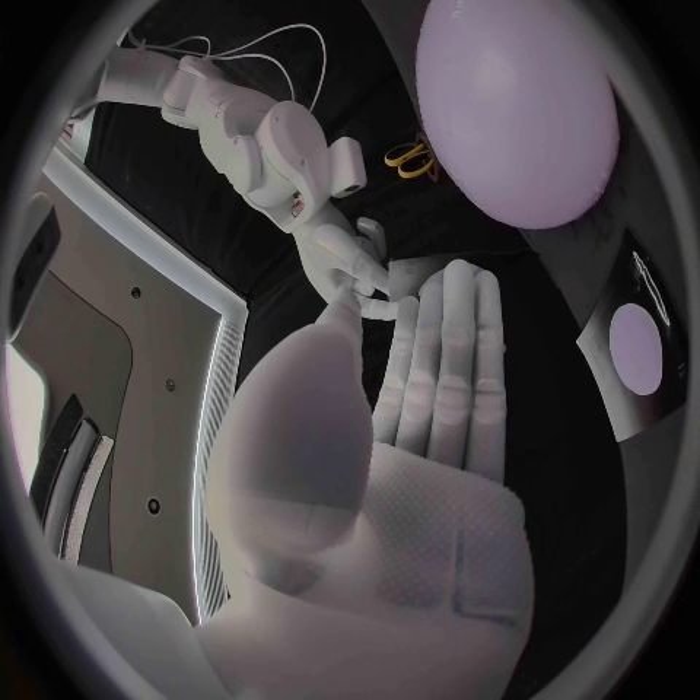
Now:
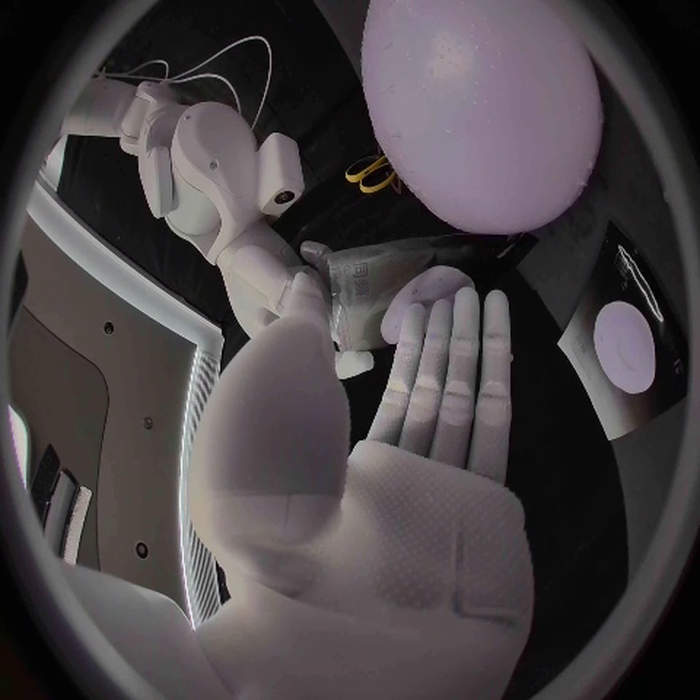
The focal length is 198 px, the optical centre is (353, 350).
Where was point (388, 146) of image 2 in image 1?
[438, 140]
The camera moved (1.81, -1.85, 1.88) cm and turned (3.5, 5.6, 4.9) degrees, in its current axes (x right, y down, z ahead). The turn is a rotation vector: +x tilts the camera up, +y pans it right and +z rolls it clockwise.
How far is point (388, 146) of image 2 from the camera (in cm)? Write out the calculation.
Same point in image 1: (438, 140)
Lens distortion: too large to triangulate
Depth by eye ~ 9.6 cm
